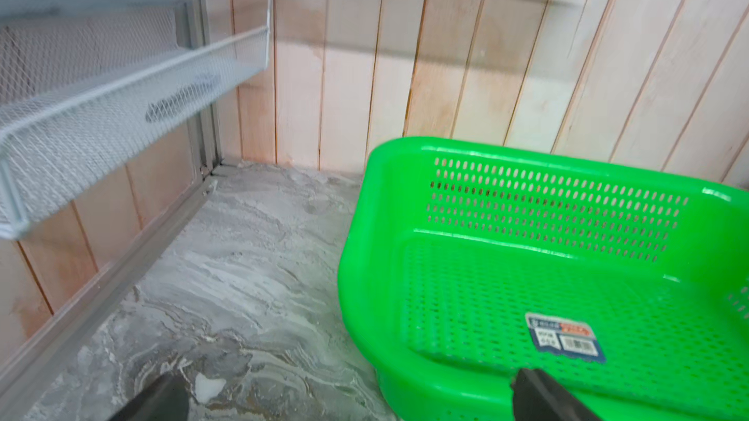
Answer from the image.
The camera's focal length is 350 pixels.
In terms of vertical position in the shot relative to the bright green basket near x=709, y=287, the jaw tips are further down.
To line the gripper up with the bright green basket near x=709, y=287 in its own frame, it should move 0.334 meters right and 0.138 meters down.
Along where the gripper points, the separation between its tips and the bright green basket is 0.186 meters.
